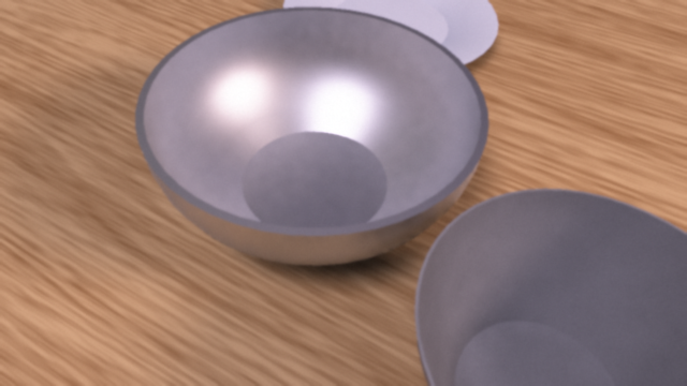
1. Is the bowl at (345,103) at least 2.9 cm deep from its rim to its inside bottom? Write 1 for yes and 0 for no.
1
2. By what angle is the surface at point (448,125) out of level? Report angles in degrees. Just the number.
62
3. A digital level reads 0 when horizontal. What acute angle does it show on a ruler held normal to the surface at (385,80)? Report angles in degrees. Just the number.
31
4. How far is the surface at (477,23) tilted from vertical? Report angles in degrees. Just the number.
78
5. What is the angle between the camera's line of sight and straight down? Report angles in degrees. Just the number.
41
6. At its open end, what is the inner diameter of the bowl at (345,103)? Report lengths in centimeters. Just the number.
15.3
